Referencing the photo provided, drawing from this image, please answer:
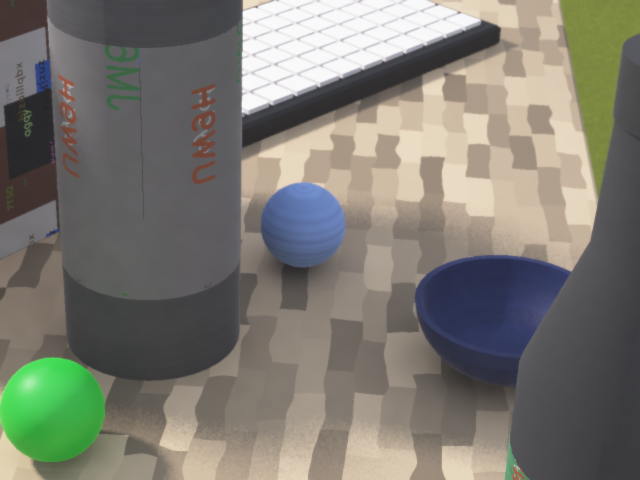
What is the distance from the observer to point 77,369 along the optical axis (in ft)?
1.847

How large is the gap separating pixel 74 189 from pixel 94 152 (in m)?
0.024

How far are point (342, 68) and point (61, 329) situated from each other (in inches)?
11.48

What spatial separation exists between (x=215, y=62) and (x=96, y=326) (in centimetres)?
12.7

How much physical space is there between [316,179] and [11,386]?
0.886 ft

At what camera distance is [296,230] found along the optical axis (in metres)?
0.682

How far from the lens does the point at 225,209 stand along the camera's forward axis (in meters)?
0.602

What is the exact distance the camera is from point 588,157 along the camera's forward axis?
82.3cm

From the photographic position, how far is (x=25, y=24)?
2.177 feet

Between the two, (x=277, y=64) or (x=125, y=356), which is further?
(x=277, y=64)

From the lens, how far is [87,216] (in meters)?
0.590

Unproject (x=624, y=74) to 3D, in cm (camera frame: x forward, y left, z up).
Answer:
(34.6, -7.1, 3.9)

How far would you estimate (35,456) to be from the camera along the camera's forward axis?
55.9cm

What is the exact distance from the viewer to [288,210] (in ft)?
2.243

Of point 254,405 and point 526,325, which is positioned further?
point 526,325

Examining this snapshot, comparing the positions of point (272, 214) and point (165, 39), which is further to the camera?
point (272, 214)

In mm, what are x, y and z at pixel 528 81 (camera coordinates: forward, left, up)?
(910, -128, 97)
